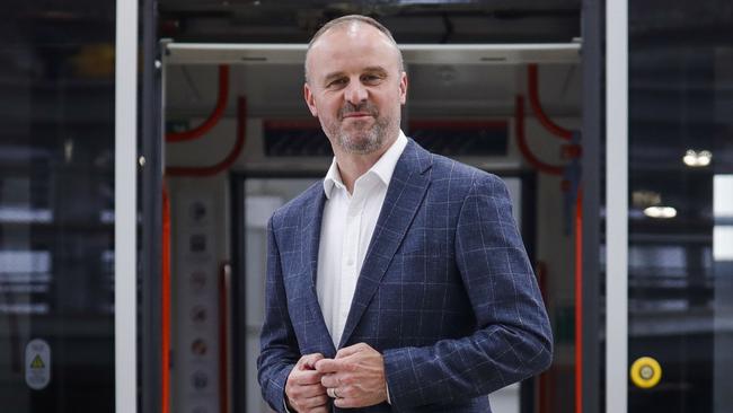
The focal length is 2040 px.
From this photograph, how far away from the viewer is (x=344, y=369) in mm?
3124

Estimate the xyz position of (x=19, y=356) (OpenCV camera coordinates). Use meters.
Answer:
(-1.08, 0.46, 6.31)

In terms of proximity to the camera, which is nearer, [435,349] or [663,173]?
[435,349]

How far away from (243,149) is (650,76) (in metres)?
5.26

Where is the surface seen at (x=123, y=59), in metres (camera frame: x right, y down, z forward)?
(-0.75, -0.46, 6.32)

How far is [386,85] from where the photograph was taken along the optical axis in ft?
10.6

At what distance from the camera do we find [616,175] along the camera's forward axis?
618 cm

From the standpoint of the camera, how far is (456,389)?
3149mm

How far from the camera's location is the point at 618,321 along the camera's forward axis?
6.12 m

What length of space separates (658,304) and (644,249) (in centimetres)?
17

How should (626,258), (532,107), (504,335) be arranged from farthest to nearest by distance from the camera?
(532,107)
(626,258)
(504,335)

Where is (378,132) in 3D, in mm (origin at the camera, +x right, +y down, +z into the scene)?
(19, -119, 3268)

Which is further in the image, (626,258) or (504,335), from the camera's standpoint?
(626,258)

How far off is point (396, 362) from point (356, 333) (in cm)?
14

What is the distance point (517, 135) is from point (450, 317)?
7.84m

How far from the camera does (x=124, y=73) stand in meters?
6.30

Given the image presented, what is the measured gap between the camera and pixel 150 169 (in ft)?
20.5

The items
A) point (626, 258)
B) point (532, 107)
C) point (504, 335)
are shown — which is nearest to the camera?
point (504, 335)

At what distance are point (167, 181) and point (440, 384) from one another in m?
8.35

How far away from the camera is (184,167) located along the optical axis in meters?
11.3

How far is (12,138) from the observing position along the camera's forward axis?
6.44m

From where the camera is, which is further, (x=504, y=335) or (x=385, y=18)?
(x=385, y=18)

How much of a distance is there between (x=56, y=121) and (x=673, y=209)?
195 cm
